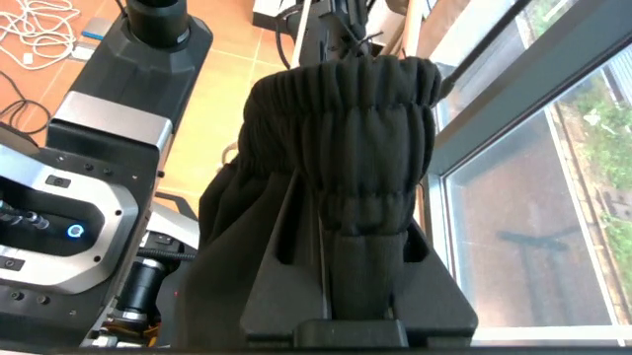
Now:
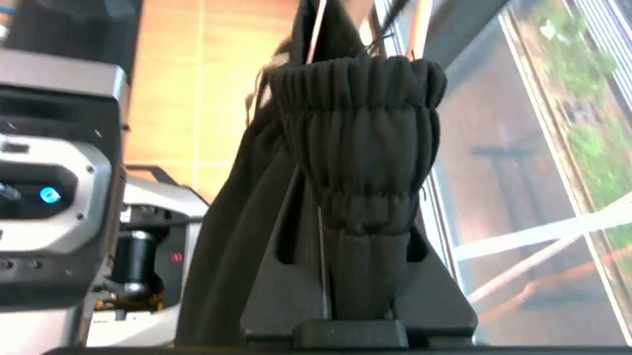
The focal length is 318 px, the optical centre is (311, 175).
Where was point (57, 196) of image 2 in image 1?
[83, 235]
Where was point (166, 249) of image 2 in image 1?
[171, 283]
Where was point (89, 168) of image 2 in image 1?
[117, 211]
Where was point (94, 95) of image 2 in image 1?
[139, 141]
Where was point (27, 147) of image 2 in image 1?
[68, 181]
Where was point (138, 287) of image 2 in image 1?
[136, 316]
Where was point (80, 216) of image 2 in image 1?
[97, 259]
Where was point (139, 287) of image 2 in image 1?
[137, 316]
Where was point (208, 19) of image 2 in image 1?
[259, 65]
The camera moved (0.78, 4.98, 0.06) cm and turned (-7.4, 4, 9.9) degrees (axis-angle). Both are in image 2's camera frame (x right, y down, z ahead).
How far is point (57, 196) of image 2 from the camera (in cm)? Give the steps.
Match in image 1: (83, 235)
Lens distortion: small
Corrected for the turn = (83, 235) rotated by (7.4, -4, -9.9) degrees = (65, 237)
Shift in y = 237 - 196 = 41 px
Pixels from centre = 237 - 175 = 62 px
Depth = (focal length * move down - pixels from centre * move ahead) / shift = (318 * 4.98 - 62 * 0.06) / 41 = (1583.64 - 3.72) / 41 = 1579.92 / 41 = 38.5 cm
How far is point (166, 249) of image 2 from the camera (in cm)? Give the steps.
Match in image 1: (171, 283)
Lens distortion: small
Corrected for the turn = (171, 283) rotated by (7.4, -4, -9.9) degrees = (167, 265)
Shift in y = 265 - 249 = 16 px
Pixels from centre = 265 - 175 = 90 px
Depth = (focal length * move down - pixels from centre * move ahead) / shift = (318 * 4.98 - 90 * 0.06) / 16 = (1583.64 - 5.4) / 16 = 1578.24 / 16 = 98.6 cm
